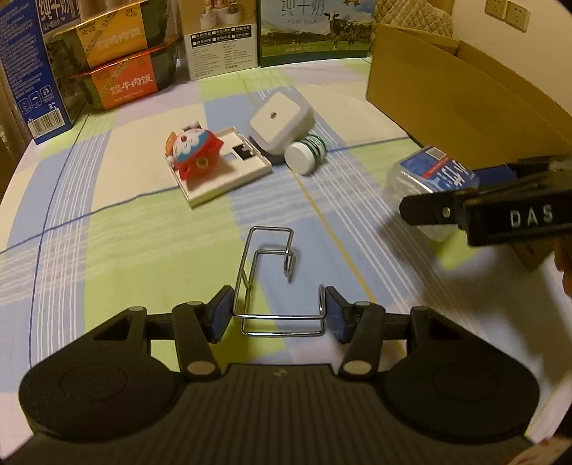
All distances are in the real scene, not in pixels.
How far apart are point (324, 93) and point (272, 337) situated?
355 mm

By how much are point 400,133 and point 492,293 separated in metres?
0.23

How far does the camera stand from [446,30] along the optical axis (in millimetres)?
562

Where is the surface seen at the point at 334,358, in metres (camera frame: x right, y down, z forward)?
(0.035, 0.084, 0.153)

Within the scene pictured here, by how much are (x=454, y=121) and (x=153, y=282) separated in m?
0.33

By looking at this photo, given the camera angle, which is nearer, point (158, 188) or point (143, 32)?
point (158, 188)

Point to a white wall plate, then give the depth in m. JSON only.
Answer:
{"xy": [229, 168], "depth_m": 0.259}

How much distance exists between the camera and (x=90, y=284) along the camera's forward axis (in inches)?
7.05

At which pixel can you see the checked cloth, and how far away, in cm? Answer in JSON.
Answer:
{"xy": [143, 229], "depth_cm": 21.5}

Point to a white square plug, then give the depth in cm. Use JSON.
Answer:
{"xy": [281, 122], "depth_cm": 24.7}

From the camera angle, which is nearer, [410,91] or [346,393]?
[346,393]

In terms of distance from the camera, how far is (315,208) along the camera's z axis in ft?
0.76

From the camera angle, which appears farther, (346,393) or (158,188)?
(158,188)

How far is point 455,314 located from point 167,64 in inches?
20.04

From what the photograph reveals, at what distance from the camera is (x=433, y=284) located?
0.603 feet

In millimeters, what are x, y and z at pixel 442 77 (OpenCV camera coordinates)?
(177, -163, 217)

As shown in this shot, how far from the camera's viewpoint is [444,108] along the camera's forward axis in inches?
9.29

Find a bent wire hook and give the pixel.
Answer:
[266, 283]

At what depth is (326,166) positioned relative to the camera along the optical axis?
268 millimetres

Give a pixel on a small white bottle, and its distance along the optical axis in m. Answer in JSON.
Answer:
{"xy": [306, 154], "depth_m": 0.241}

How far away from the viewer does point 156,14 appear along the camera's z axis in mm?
273

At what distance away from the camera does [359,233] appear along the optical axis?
0.22 m
